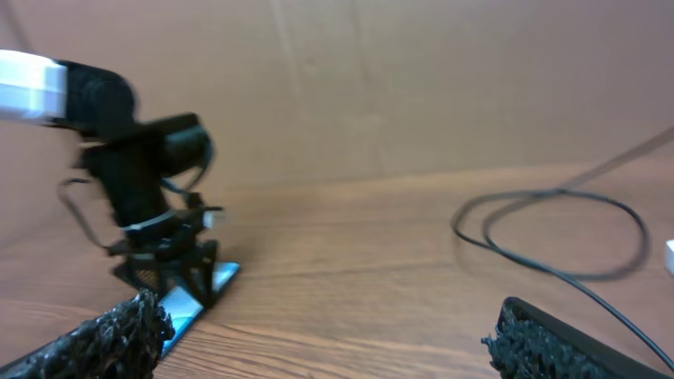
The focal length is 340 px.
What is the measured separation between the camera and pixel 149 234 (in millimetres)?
373

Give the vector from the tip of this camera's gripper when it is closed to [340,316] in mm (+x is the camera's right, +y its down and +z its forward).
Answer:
(7, 98, 259)

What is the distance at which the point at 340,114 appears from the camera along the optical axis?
2.071ft

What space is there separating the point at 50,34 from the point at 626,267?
1.10 meters

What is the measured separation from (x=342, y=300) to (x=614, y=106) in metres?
0.48

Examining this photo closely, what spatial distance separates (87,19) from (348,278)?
776 millimetres

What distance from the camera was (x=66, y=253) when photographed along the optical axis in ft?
2.26

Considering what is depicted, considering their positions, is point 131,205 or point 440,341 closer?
point 440,341

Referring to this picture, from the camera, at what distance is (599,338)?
26.7 centimetres

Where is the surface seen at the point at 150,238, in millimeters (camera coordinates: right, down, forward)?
(-203, 56, 376)

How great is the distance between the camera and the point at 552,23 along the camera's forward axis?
0.47 m

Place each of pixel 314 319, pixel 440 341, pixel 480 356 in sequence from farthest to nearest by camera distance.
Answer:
pixel 314 319 > pixel 440 341 > pixel 480 356

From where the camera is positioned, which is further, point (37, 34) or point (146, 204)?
point (37, 34)

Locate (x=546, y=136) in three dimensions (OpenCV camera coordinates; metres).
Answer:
(0.335, -0.082, 0.537)

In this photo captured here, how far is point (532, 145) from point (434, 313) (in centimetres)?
36.6

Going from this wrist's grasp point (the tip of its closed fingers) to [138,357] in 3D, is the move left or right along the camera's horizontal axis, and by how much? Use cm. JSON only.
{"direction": "left", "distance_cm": 4.8}

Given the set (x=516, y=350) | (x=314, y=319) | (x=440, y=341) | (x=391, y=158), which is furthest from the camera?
(x=391, y=158)

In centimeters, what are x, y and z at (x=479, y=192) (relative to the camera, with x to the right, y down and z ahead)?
(22.1, 0.6, 51.7)

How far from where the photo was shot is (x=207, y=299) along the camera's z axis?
0.41m

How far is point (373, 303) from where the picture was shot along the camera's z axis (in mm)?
360

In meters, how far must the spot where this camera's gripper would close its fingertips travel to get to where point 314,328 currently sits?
0.28

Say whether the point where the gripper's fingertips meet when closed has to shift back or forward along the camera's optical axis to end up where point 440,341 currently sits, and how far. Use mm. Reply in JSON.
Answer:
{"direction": "forward", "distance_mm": 204}

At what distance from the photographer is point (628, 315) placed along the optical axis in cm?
27.8

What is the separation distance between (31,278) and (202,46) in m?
0.54

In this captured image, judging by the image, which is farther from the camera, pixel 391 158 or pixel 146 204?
pixel 391 158

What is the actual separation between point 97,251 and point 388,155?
59.0cm

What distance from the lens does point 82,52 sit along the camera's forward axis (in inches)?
29.89
